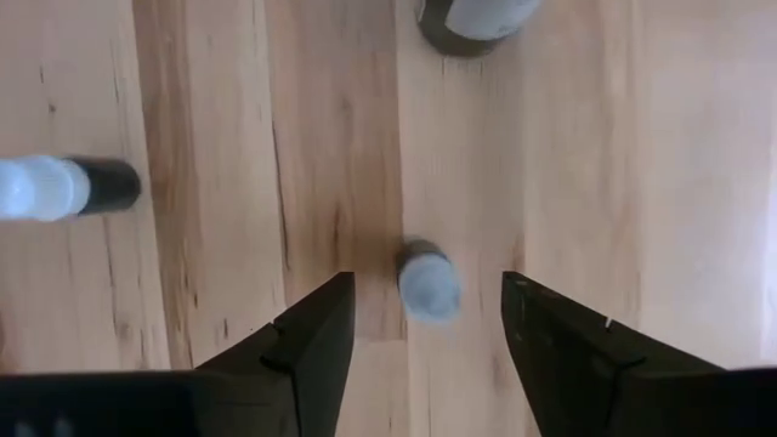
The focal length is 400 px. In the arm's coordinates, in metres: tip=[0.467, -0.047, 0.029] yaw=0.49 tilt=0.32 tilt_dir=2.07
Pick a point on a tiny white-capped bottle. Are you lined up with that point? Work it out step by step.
Tiny white-capped bottle: pixel (427, 278)
Spot straight below the gripper: (429, 287)
Error right in the image ≈ -0.001 m
Error up in the image ≈ 0.003 m
Image right, in the arm's axes = (cos(yaw), sin(yaw)) = (cos(0.49), sin(0.49)) = (0.882, 0.471)
Image up, in the arm's axes = (-sin(yaw), cos(yaw)) = (-0.471, 0.882)
Move = error right · image right + error up · image up = -0.001 · (0.882, 0.471) + 0.003 · (-0.471, 0.882) = (-0.002, 0.002) m
Goal = tip + move = (0.467, -0.047) + (-0.002, 0.002) = (0.465, -0.045) m
Distance to move = √((-0.002)² + 0.002²) = 0.003 m
Lined up (within 0.02 m)? 0.003 < 0.02, so yes
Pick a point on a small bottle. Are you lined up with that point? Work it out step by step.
Small bottle: pixel (465, 24)
Spot straight below the gripper: (429, 287)
Error right in the image ≈ 0.010 m
Error up in the image ≈ 0.073 m
Image right, in the arm's axes = (cos(yaw), sin(yaw)) = (cos(0.49), sin(0.49)) = (0.882, 0.471)
Image up, in the arm's axes = (-sin(yaw), cos(yaw)) = (-0.471, 0.882)
Move = error right · image right + error up · image up = 0.010 · (0.882, 0.471) + 0.073 · (-0.471, 0.882) = (-0.026, 0.069) m
Goal = tip + move = (0.467, -0.047) + (-0.026, 0.069) = (0.441, 0.022) m
Distance to move = √((-0.026)² + 0.069²) = 0.074 m
Lined up (within 0.02 m)? 0.074 ≥ 0.02, so no
